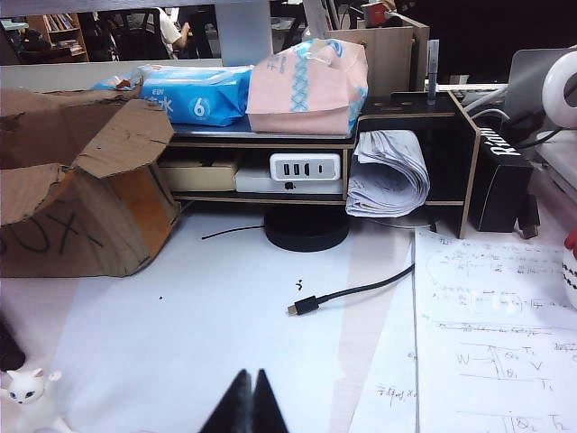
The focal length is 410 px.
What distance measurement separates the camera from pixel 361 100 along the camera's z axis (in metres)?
0.450

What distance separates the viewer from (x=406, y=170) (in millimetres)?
394

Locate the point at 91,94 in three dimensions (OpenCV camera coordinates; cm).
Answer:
(-20.9, -12.5, 42.6)

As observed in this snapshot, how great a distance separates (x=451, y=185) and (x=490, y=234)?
0.070m

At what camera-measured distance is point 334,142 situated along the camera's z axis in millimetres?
428

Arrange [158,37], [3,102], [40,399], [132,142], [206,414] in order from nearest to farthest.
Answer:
[40,399], [206,414], [132,142], [3,102], [158,37]

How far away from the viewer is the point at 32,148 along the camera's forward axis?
43.2 centimetres

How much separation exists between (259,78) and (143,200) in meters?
0.170

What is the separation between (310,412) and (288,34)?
73.07 inches

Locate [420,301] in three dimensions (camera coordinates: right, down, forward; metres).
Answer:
(0.111, 0.076, 0.360)

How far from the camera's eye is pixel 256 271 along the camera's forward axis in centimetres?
41.5

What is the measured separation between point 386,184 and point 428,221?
0.091 metres

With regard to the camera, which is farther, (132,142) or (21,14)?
(21,14)

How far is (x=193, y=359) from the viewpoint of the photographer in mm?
315

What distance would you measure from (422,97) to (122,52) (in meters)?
3.562

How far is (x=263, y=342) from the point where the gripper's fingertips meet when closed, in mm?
240

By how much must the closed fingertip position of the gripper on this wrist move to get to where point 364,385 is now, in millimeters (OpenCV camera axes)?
(58, 81, 190)

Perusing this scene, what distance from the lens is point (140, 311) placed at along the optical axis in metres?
0.368

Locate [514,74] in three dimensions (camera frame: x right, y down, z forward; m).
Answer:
(0.313, -0.200, 0.584)

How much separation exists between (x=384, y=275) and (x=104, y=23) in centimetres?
368.2

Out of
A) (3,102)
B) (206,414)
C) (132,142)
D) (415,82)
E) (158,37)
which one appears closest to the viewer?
(206,414)

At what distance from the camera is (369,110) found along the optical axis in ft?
1.666

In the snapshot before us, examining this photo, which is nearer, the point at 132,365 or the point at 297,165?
the point at 132,365

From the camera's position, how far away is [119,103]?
1.291 ft

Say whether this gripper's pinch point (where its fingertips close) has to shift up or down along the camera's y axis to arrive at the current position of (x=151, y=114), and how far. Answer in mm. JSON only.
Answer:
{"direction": "up", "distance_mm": 129}

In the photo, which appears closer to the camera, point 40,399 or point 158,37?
point 40,399

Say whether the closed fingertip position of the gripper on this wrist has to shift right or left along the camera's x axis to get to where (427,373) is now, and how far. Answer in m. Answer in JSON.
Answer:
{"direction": "right", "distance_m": 0.104}
